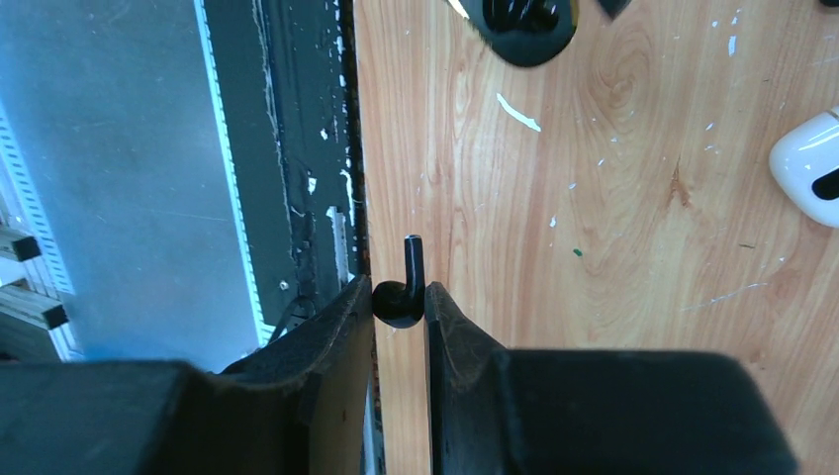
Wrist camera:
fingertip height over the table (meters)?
0.149
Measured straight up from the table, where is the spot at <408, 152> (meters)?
0.000
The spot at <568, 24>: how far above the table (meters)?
0.156
